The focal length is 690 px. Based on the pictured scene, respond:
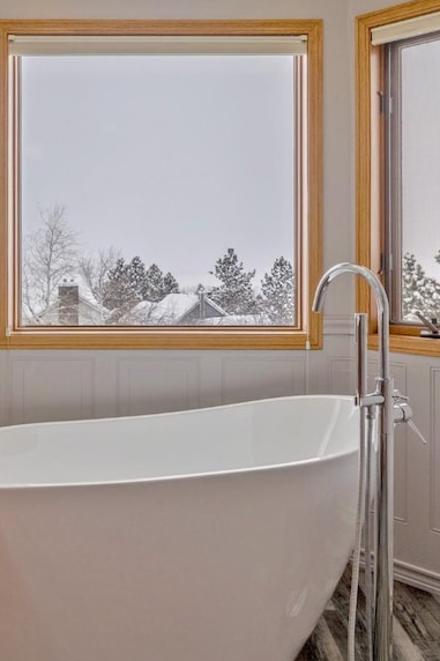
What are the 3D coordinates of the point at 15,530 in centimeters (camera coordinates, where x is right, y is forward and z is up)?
(-54, 185, -53)

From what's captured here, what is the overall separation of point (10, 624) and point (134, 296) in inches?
55.7

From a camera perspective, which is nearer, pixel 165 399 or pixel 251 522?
pixel 251 522

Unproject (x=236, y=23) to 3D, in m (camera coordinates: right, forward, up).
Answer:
(0.07, 2.73, 1.27)

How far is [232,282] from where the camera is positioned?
300 cm

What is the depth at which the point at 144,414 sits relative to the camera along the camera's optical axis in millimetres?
2880

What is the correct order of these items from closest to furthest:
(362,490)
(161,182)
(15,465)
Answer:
(362,490)
(15,465)
(161,182)

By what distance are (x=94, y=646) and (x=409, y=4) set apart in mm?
2483

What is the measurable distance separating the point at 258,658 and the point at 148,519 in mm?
518

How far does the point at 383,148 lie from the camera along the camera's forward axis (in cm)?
284

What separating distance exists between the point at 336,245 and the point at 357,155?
382 millimetres

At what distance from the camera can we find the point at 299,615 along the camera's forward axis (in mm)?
2052

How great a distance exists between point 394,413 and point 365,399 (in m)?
0.12

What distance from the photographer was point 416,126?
2751 millimetres

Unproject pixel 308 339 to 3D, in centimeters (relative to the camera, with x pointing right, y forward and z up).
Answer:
(36, 290, -3)

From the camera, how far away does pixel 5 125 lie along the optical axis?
2712 mm

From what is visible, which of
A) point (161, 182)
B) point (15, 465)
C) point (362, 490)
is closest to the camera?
point (362, 490)

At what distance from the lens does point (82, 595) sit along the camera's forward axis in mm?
1905

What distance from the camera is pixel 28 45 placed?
8.78ft

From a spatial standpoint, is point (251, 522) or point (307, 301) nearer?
point (251, 522)

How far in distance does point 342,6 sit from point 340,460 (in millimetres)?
1875

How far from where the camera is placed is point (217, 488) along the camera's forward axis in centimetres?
190

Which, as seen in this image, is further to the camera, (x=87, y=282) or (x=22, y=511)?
(x=87, y=282)
